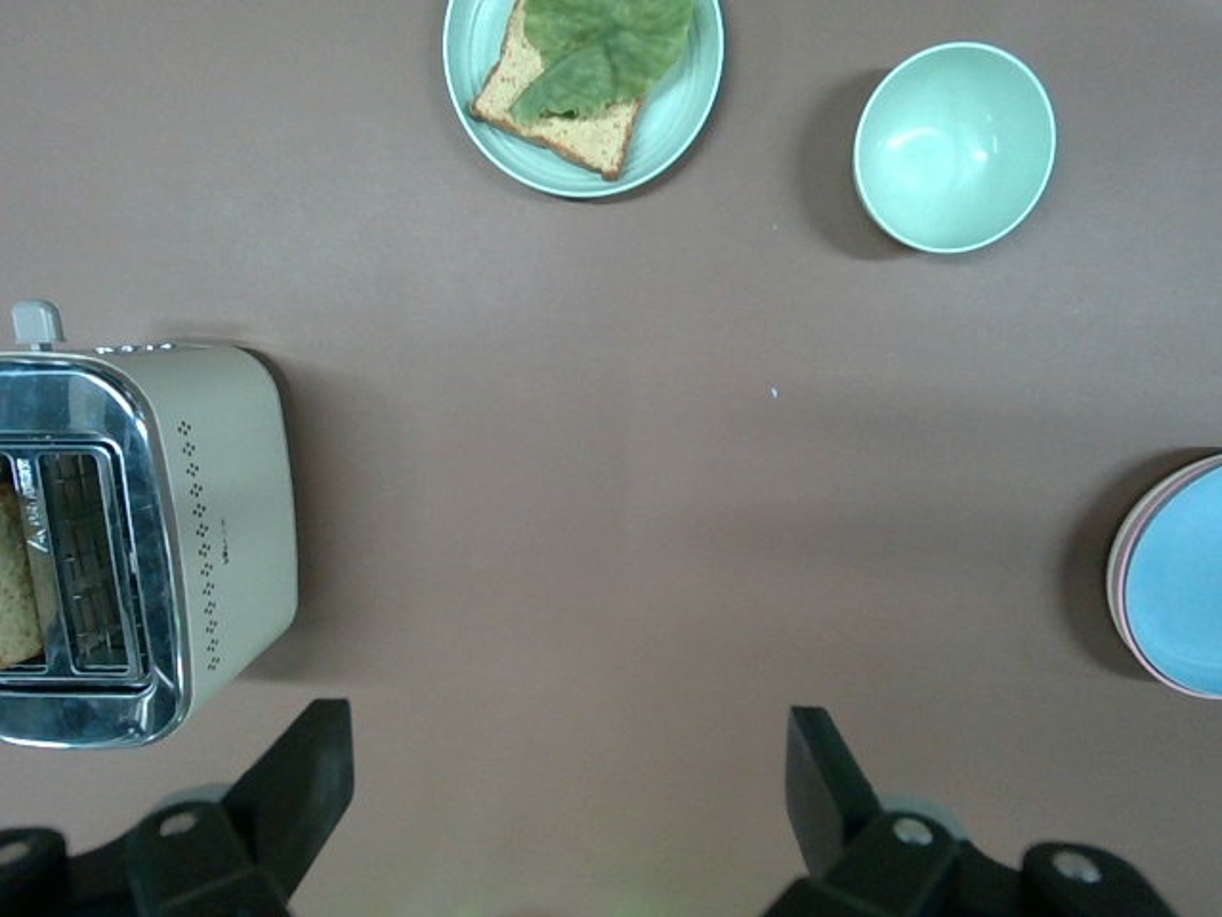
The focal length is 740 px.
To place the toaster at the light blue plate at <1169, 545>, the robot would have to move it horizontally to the right in the image.
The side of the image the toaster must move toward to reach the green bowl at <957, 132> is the right.
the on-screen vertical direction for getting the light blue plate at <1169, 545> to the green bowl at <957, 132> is up
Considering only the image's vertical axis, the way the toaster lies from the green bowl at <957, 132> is down.
